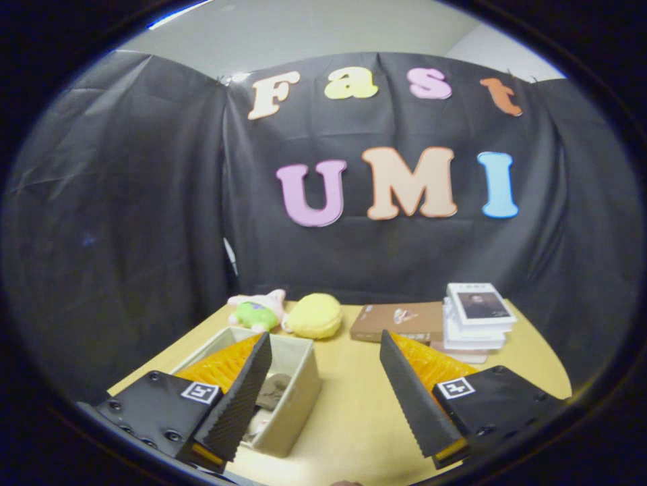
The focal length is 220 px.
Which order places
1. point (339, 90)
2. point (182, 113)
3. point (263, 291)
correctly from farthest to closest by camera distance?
1. point (263, 291)
2. point (339, 90)
3. point (182, 113)

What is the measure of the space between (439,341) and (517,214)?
687 millimetres

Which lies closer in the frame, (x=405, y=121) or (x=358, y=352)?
(x=358, y=352)

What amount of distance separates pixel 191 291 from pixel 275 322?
1.401 ft

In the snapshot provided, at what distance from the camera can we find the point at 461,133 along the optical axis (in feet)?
2.193

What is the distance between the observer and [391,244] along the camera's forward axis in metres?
0.867

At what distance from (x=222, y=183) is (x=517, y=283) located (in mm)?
1471

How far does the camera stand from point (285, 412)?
0.226 m

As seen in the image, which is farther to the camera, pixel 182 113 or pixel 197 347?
pixel 182 113

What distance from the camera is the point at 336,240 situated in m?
0.939

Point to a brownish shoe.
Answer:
(273, 390)

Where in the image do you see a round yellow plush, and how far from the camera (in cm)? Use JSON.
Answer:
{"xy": [314, 315], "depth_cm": 58.1}

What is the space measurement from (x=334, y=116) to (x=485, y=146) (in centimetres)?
66.2

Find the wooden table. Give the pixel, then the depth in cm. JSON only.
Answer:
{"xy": [356, 412], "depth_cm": 31.4}

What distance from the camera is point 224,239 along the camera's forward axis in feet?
3.400

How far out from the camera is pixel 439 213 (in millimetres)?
778

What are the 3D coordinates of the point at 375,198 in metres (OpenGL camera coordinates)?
(0.207, 0.206, -0.848)

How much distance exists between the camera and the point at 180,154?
0.703 metres

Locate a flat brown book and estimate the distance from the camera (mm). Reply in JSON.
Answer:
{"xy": [398, 321], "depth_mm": 559}

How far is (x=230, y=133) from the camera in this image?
3.151 ft

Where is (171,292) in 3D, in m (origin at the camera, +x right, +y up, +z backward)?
(-0.575, -0.206, -0.672)
